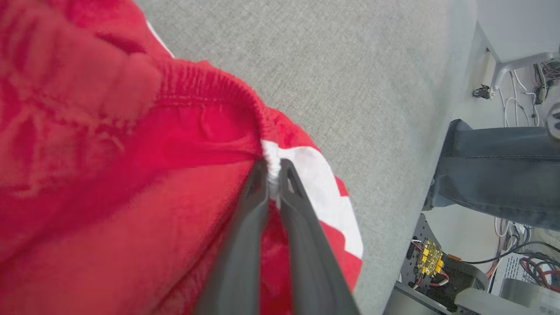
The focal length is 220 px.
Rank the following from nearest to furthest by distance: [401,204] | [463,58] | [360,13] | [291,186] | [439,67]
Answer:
[291,186], [360,13], [401,204], [439,67], [463,58]

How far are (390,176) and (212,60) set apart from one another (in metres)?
0.17

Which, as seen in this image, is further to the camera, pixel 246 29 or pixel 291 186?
pixel 246 29

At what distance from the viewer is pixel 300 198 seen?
0.261 feet

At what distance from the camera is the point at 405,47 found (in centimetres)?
19.3

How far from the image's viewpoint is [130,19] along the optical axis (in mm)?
94

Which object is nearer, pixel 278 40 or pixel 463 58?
pixel 278 40

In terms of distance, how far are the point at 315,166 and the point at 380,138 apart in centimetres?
10.1

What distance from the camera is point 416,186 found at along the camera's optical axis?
0.20 meters

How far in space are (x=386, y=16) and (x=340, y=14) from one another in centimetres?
5.4

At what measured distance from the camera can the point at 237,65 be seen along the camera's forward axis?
12.5 cm

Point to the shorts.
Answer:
(131, 174)

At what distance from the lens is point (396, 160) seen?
7.36 inches

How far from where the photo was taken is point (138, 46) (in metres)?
0.09

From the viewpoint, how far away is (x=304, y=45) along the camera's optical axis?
14.5 centimetres

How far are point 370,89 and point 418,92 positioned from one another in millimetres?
67

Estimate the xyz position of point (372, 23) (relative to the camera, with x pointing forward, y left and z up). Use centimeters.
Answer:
(17.4, -7.9, 10.6)

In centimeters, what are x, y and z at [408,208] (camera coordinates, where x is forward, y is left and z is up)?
(19.7, -12.1, -5.2)
